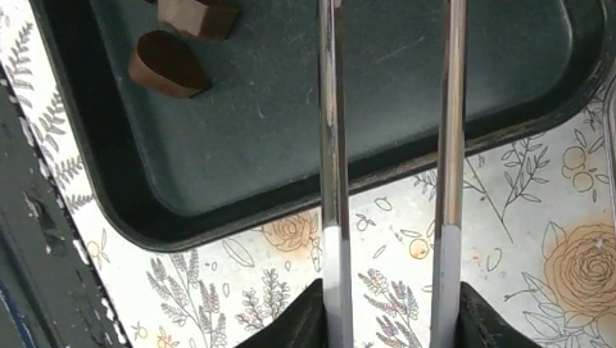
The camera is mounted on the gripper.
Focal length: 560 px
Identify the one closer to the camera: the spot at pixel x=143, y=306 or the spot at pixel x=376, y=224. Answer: the spot at pixel x=376, y=224
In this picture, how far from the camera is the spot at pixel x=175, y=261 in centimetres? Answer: about 29.6 cm
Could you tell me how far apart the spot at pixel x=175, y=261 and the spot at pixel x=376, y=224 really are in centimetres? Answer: about 11.0 cm
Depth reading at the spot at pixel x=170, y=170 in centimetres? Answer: about 29.3 cm
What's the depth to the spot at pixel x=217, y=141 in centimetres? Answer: about 28.2 cm
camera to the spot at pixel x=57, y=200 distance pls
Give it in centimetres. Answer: about 32.3 cm
